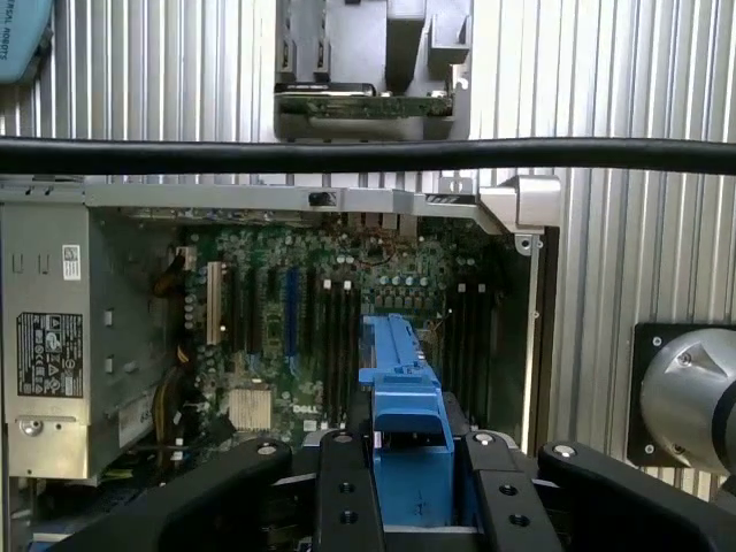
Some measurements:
(1) Is pixel x=121, y=269 farther from the camera than pixel x=105, y=104, or is it the other way around?
Solution: Pixel x=105, y=104, by depth.
(2) depth of pixel x=217, y=117
Solution: About 48 cm from the camera.
(3) Distance of pixel x=217, y=117 relative to pixel x=403, y=458?
Solution: I'd say 46 cm.
(4) Of pixel x=403, y=458 and pixel x=292, y=105, which sits deeper in the scene?
Solution: Pixel x=292, y=105, it's more distant.
(5) How far into the scene is pixel x=48, y=36, counting from the camera?
Solution: Its depth is about 47 cm.
(6) Find the depth of pixel x=501, y=109.
Solution: Pixel x=501, y=109 sits about 48 cm away.
